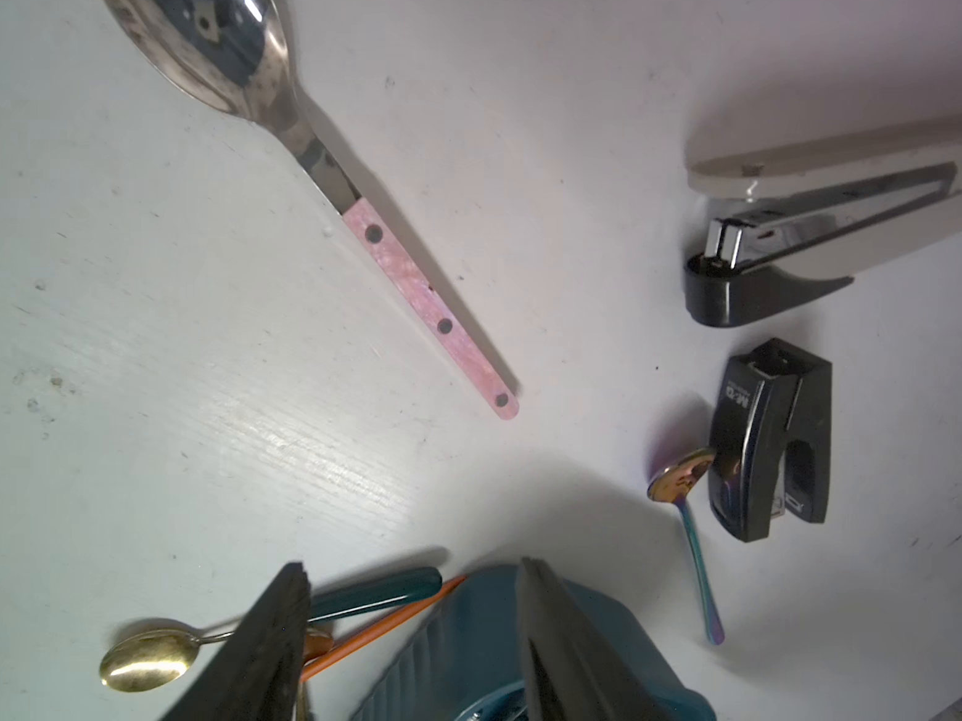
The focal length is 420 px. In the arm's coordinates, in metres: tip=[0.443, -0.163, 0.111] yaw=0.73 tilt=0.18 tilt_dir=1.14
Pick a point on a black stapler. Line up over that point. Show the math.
Black stapler: at (772, 419)
Going straight down, the gripper lands at: (383, 377)
Gap right in the picture ~ 0.181 m
Gap up in the picture ~ -0.024 m
Picture right, in the arm's axes = (cos(yaw), sin(yaw)) = (cos(0.73), sin(0.73)) = (0.745, 0.667)
Picture up, in the arm's axes = (-sin(yaw), cos(yaw)) = (-0.667, 0.745)
Move = gap right * picture right + gap up * picture up = 0.181 * (0.745, 0.667) + (-0.024) * (-0.667, 0.745) = (0.151, 0.103) m
New position = tip + move = (0.443, -0.163) + (0.151, 0.103) = (0.594, -0.060) m
Length of the move = sqrt(0.151**2 + 0.103**2) = 0.183 m
Lined up to begin with (within 0.02 m)? 0.183 >= 0.02, so no
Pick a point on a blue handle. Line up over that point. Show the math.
Blue handle: at (410, 586)
Going straight down, the gripper lands at: (383, 377)
Gap right in the picture ~ 0.009 m
Gap up in the picture ~ -0.116 m
Picture right, in the arm's axes = (cos(yaw), sin(yaw)) = (cos(0.73), sin(0.73)) = (0.745, 0.667)
Picture up, in the arm's axes = (-sin(yaw), cos(yaw)) = (-0.667, 0.745)
Move = gap right * picture right + gap up * picture up = 0.009 * (0.745, 0.667) + (-0.116) * (-0.667, 0.745) = (0.084, -0.080) m
New position = tip + move = (0.443, -0.163) + (0.084, -0.080) = (0.527, -0.243) m
Length of the move = sqrt(0.084**2 + (-0.080)**2) = 0.116 m
Lined up to begin with (within 0.02 m)? 0.116 >= 0.02, so no
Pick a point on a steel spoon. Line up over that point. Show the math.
Steel spoon: at (209, 31)
Going straight down, the gripper lands at: (383, 377)
Gap right in the picture ~ -0.048 m
Gap up in the picture ~ 0.118 m
Picture right, in the arm's axes = (cos(yaw), sin(yaw)) = (cos(0.73), sin(0.73)) = (0.745, 0.667)
Picture up, in the arm's axes = (-sin(yaw), cos(yaw)) = (-0.667, 0.745)
Move = gap right * picture right + gap up * picture up = -0.048 * (0.745, 0.667) + 0.118 * (-0.667, 0.745) = (-0.114, 0.056) m
New position = tip + move = (0.443, -0.163) + (-0.114, 0.056) = (0.329, -0.107) m
Length of the move = sqrt((-0.114)**2 + 0.056**2) = 0.127 m
Lined up to begin with (within 0.02 m)? 0.127 >= 0.02, so no
